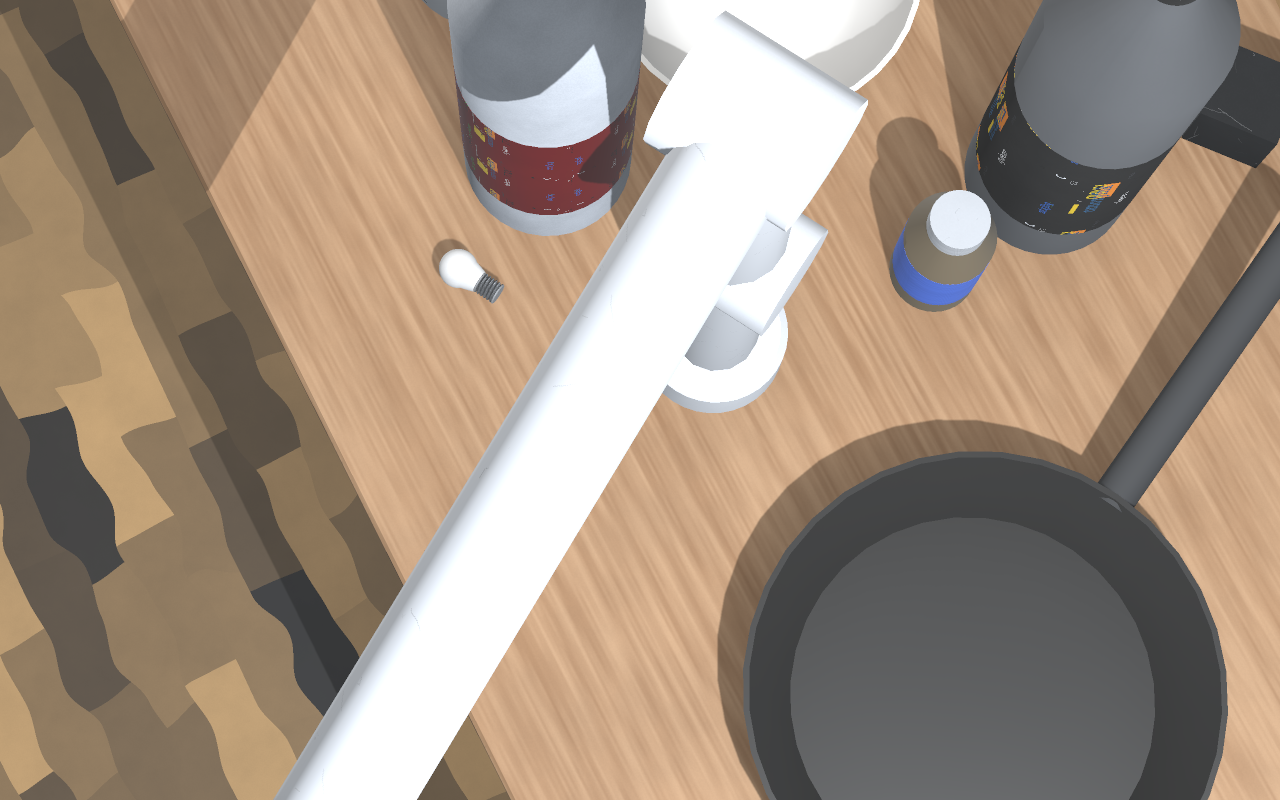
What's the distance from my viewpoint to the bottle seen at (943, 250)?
1.29 meters

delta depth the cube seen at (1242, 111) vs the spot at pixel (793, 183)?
0.43 meters

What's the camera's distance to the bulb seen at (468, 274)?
1.35 meters

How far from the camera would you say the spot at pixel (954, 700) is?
1.33 meters

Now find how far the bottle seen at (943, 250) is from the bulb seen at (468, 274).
0.25 meters

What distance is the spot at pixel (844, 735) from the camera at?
1.33 meters

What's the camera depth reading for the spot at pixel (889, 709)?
1.33 meters

